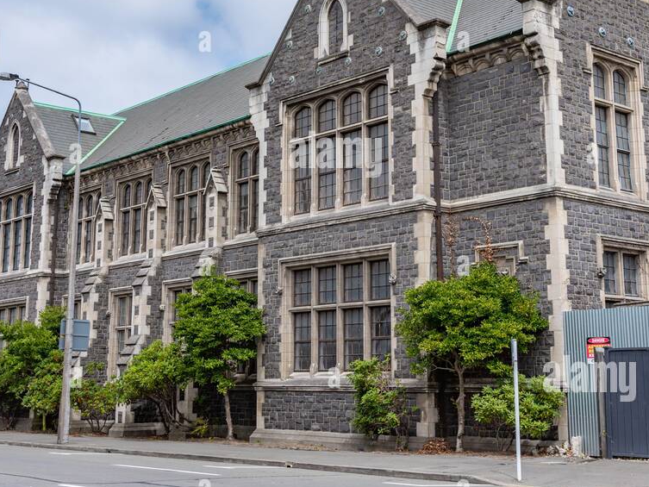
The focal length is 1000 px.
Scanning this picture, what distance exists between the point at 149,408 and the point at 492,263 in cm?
1337

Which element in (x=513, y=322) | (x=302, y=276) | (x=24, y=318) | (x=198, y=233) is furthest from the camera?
(x=24, y=318)

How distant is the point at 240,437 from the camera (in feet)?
90.7

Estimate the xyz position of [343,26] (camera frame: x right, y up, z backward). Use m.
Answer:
(0.48, 5.48, -25.05)

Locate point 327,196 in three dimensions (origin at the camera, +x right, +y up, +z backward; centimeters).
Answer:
(9, 120, -2539)

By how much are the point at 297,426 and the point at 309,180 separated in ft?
20.2

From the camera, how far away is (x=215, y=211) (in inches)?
1188

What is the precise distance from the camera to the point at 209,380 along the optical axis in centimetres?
2696

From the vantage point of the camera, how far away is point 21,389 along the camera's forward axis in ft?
111

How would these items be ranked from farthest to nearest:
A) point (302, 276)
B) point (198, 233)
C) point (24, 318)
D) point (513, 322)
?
point (24, 318) → point (198, 233) → point (302, 276) → point (513, 322)

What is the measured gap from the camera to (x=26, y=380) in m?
33.9

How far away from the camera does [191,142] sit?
31.9 metres

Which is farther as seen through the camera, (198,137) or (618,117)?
(198,137)

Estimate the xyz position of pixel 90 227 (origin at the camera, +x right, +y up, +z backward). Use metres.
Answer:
(-8.67, 0.58, -37.21)

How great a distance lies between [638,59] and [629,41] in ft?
1.62

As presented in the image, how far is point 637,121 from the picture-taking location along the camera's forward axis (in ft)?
77.1

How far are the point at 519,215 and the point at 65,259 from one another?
2112 centimetres

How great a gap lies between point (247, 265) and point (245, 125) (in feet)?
13.9

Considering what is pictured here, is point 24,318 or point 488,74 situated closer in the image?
point 488,74

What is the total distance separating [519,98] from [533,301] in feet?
15.0

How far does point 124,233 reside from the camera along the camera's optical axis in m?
35.2

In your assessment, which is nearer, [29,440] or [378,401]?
[378,401]

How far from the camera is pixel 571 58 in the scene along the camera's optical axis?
873 inches
